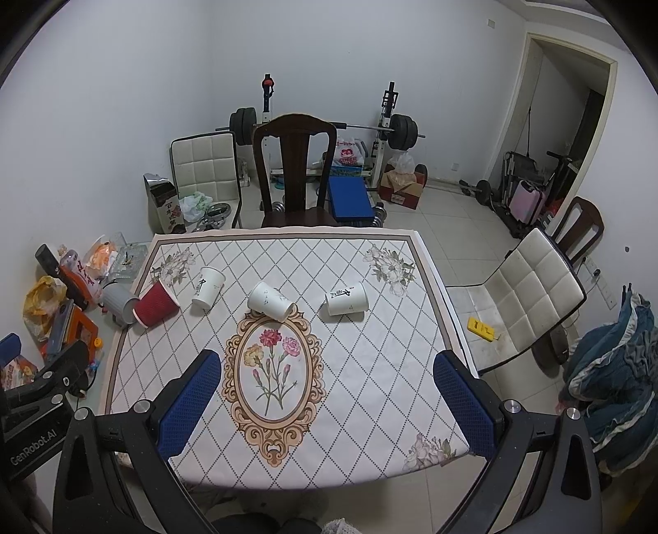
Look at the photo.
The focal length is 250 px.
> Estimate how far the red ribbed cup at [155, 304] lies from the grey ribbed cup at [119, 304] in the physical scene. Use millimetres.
110 millimetres
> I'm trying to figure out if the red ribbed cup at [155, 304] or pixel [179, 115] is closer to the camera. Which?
the red ribbed cup at [155, 304]
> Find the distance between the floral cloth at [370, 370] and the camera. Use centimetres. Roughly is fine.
51 centimetres
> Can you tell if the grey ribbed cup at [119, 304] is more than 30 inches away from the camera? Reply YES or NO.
NO
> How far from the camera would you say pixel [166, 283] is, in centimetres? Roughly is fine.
61 centimetres
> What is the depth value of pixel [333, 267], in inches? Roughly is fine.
27 inches
